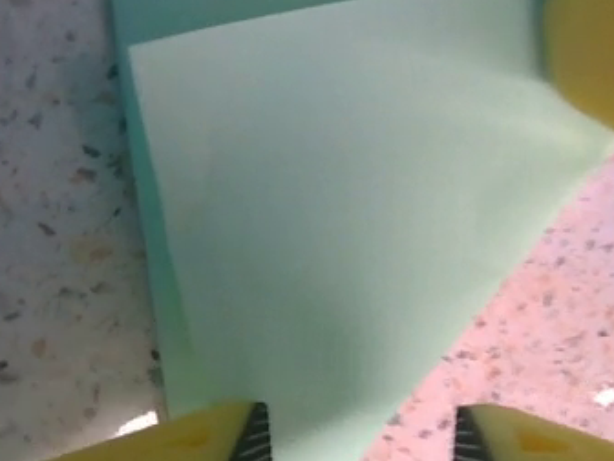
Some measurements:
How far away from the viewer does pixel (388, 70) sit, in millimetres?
108 millimetres

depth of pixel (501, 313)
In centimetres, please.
14.3 centimetres

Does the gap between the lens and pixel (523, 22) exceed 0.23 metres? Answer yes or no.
no

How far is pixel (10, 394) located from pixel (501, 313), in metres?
0.090 metres

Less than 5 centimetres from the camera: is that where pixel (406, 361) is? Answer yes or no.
no

